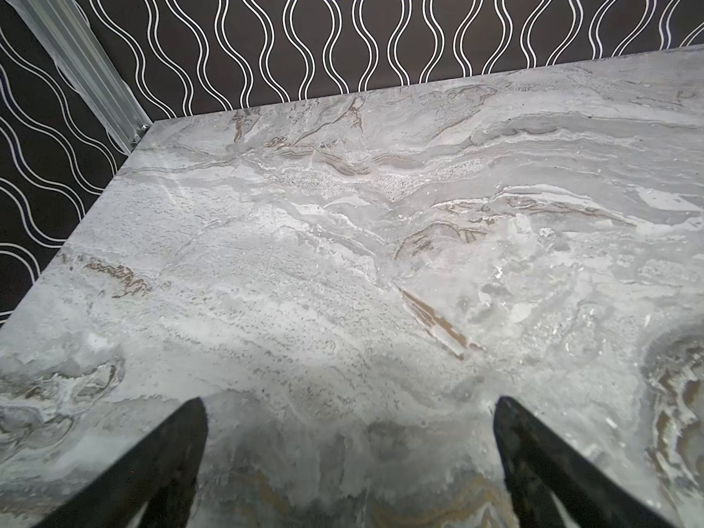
Distance from camera: which is greater, the surface at (563, 483) or the surface at (443, 105)? Answer in a sentence. Answer: The surface at (443, 105) lies farther out.
Please report the distance between the lens and the surface at (224, 211). Answer in centimetres. Tell me briefly. Answer: Looks like 25.2 centimetres.
How far is the surface at (425, 178) from me, looking through this camera in centimetres? Tell me briefly. Answer: About 24.5 centimetres.
How distant is the surface at (443, 105) from the surface at (218, 101) in centimetres? Tell me briefly. Answer: 30.3 centimetres or so.
Distance of the surface at (218, 101) from camera < 30 centimetres? Return a boolean. Answer: false
